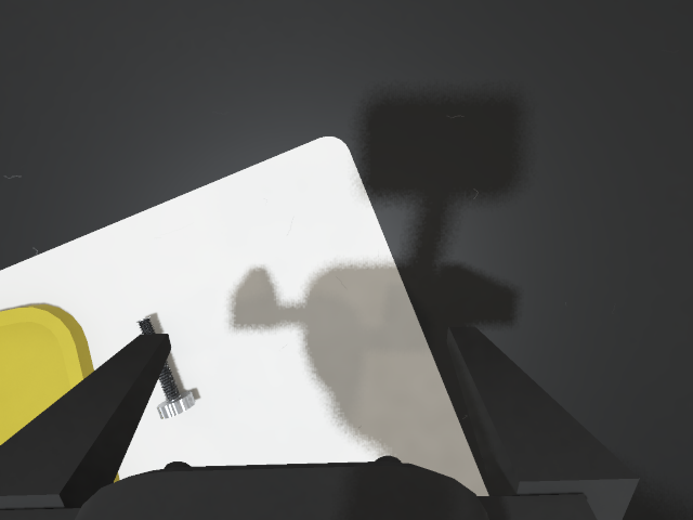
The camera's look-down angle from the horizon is 88 deg.
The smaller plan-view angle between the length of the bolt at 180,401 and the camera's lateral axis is 70 deg.
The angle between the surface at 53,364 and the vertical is 90 deg.
